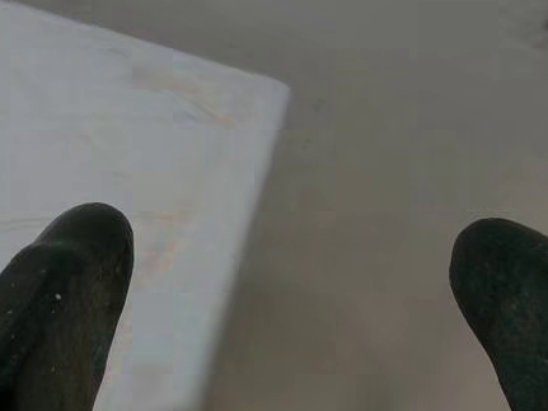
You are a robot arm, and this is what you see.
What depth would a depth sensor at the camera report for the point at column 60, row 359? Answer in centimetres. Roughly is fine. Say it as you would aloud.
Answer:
Seven centimetres
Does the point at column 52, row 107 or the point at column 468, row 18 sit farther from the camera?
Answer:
The point at column 468, row 18
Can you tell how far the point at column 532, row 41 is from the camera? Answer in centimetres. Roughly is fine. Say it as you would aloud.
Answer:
Fifty-two centimetres
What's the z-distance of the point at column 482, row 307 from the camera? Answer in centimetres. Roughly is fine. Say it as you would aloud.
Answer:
Nine centimetres
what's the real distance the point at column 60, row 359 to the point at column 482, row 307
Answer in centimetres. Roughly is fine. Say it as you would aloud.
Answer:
Seven centimetres
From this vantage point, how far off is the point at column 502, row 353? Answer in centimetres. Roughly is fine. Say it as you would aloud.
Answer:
Nine centimetres
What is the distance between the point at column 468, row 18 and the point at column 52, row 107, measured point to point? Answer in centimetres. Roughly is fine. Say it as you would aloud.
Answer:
Forty-two centimetres
